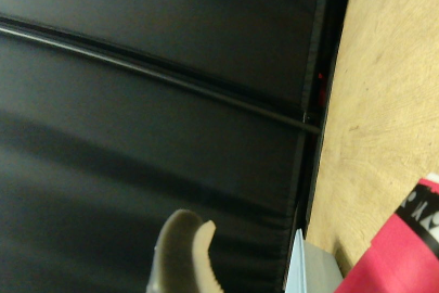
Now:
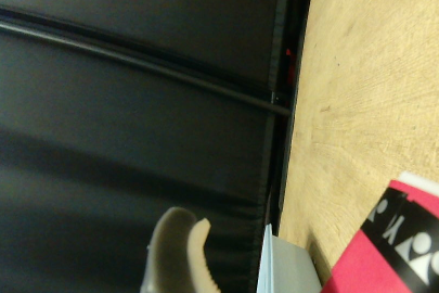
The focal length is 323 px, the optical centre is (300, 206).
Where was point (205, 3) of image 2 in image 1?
[245, 33]
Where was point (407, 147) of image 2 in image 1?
[424, 160]
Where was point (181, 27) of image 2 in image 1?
[223, 54]
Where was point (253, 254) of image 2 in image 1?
[279, 263]
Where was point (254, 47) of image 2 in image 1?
[288, 72]
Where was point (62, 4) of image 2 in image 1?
[120, 34]
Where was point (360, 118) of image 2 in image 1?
[385, 137]
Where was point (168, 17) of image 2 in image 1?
[212, 46]
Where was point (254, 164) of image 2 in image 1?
[283, 179]
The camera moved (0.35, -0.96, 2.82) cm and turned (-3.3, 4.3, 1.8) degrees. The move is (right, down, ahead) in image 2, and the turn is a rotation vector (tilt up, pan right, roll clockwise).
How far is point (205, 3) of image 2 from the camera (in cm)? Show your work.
In image 1: (245, 33)
Lens distortion: small
Corrected for the turn = (245, 33) rotated by (3.3, -4.3, -1.8) degrees = (211, 7)
Parallax in x = 211 − 205 = 6 px, too small to triangulate
Depth by eye ≈ 58.3 cm
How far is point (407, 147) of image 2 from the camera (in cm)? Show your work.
In image 1: (424, 160)
Lens distortion: small
Corrected for the turn = (424, 160) rotated by (3.3, -4.3, -1.8) degrees = (396, 139)
Parallax in x = 396 − 407 = -11 px
Pixels from centre = 396 − 300 = 96 px
Depth = (focal length × move right − pixels from centre × move ahead) ÷ parallax = (323 × 0.35 − 96 × 2.82) ÷ (-11) = (113.05 − 270.72) ÷ (-11) = -157.67 ÷ (-11) = 14.3 cm
